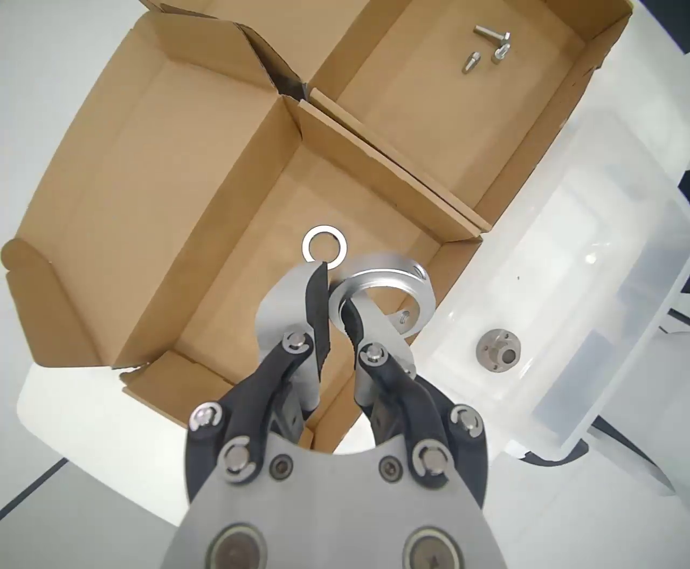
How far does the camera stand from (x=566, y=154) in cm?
30.0

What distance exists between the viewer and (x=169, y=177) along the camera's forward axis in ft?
0.823

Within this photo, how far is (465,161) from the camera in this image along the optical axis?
295 millimetres

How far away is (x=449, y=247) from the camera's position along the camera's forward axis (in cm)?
28.9

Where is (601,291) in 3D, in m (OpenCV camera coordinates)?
(0.361, 0.004, 0.327)

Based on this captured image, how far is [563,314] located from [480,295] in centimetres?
12.6

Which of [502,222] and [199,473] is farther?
[502,222]

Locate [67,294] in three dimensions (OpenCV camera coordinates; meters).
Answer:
(-0.322, 0.008, 0.288)

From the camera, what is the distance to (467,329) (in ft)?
1.055

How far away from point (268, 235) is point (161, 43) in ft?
0.846

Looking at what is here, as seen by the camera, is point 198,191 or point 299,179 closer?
point 198,191

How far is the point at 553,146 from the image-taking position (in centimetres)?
29.7

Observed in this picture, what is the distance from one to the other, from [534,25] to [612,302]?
374 mm

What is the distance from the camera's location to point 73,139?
0.299m

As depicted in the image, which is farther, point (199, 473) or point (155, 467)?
point (155, 467)

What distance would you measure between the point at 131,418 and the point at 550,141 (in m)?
0.571

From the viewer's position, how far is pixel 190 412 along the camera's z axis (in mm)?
258

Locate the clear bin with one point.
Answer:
[619,259]
